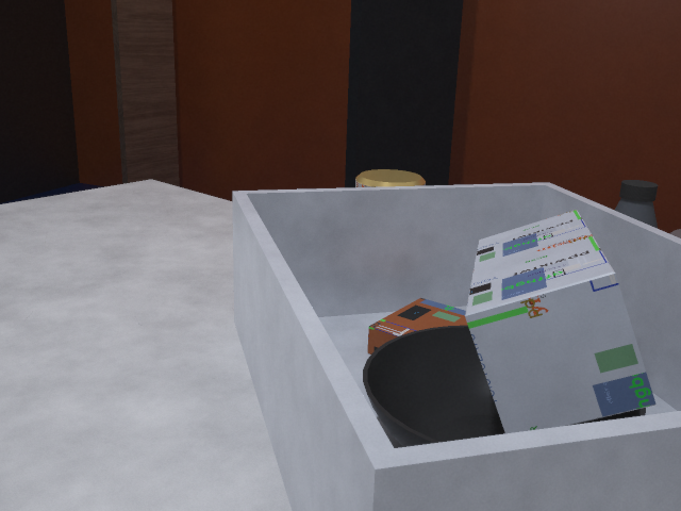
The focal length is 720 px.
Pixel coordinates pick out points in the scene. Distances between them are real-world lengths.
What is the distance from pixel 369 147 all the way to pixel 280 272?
188.0 cm

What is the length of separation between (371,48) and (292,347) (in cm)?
190.9

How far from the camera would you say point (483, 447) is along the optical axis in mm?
254

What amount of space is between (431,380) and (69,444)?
242mm

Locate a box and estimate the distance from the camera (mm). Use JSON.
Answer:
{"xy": [553, 328], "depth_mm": 338}

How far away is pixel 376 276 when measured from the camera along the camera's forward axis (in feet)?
2.147

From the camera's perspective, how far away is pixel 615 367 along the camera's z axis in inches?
13.23

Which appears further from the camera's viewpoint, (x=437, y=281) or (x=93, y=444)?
(x=437, y=281)

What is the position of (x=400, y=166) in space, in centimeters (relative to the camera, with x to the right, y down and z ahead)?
(20.3, -29.9, 241.5)

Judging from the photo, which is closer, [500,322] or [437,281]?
[500,322]

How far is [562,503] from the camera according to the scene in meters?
0.268

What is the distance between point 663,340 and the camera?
523 mm

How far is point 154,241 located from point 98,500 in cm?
48.7

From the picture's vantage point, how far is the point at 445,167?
2633 mm

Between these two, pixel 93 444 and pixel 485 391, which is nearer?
pixel 93 444

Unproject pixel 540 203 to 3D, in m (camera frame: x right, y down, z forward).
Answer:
(0.188, -0.049, 0.675)

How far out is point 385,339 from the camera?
0.570m

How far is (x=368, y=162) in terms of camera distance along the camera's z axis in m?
2.277
